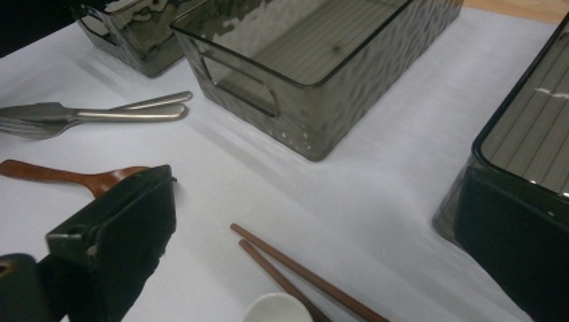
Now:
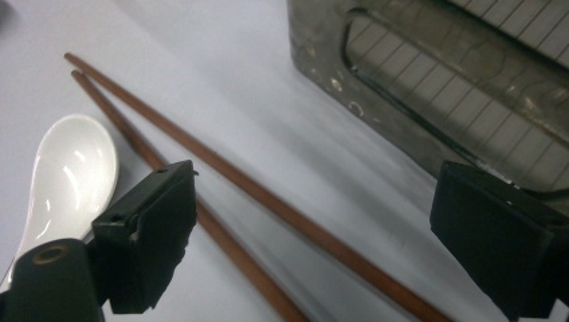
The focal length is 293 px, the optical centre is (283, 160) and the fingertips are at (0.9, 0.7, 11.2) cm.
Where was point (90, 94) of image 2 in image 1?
[258, 262]
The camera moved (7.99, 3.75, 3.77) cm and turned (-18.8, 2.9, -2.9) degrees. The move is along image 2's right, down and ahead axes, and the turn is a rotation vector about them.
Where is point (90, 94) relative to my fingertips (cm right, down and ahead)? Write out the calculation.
In image 1: (258, 262)
Lens distortion: small
Corrected for the turn = (258, 262) rotated by (18.8, -2.9, 2.9) degrees = (242, 161)
Disparity in x = 242 - 90 = 152 px
Pixels from centre = 242 - 283 = -41 px
Depth = (focal length * move right - pixels from centre * move ahead) / disparity = (293 * 7.99 - (-41) * 3.77) / 152 = (2341.07 - (-154.57)) / 152 = 2495.64 / 152 = 16.4 cm
Right of the camera = (x - centre x) * depth / focal length = (90 - 283) * 16.4 / 293 = -10.8 cm
Down from the camera = (y - centre y) * depth / focal length = (94 - 160) * 16.4 / 293 = -3.7 cm
Offset = (right, down, depth) - fingertips = (-10.8, -3.7, 16.4) - (0.9, 0.7, 11.2) = (-11.7, -4.4, 5.2) cm
Between the fingers? no
